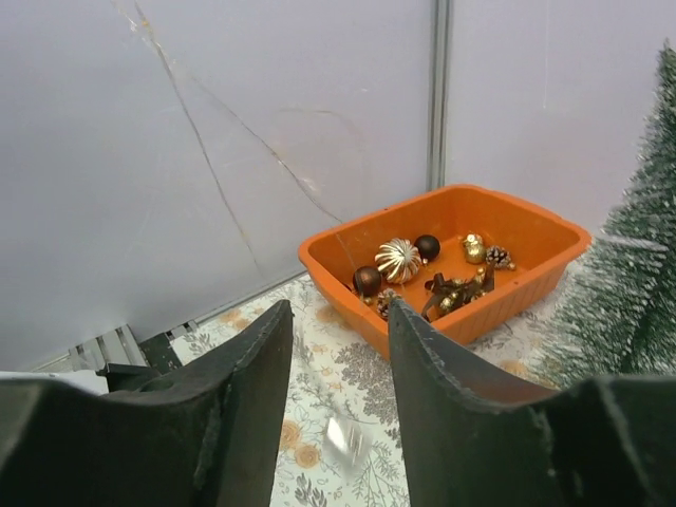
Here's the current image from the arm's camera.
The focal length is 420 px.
If a tape measure were stretched from the tree to the gold ornament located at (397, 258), which way would it unroll in the image, left or right? Return JSON.
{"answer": "left"}
Would cropping away the right half of this picture keep the tree in view? Return JSON.
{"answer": "no"}
If a grayscale depth render shows close things white and distant things black, which would be whiter, the tree or the gold ornament? Return JSON.
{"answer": "the tree"}
If a lamp at the camera lit two equally pale objects, which would get less light, the gold ornament or the tree? Return JSON.
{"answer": "the gold ornament"}
